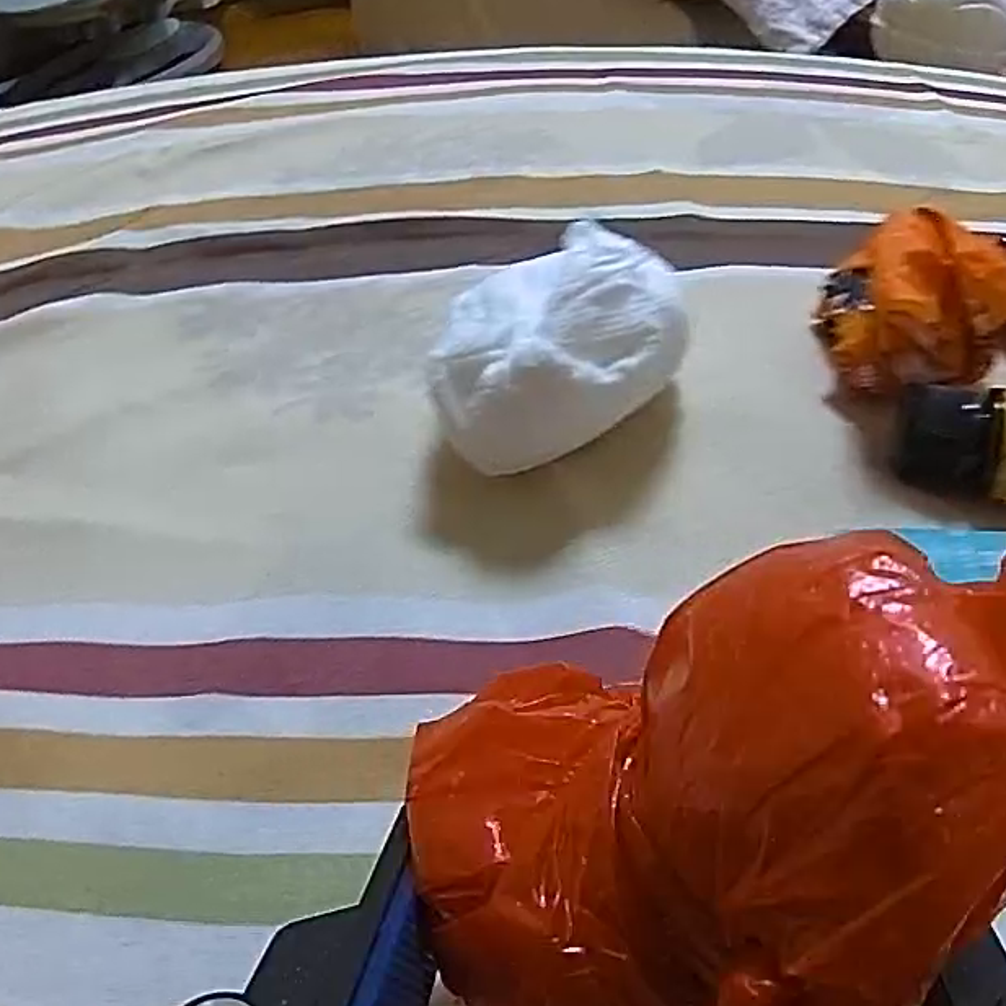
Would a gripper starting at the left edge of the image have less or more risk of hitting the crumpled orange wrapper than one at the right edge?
less
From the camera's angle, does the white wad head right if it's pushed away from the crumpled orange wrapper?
no
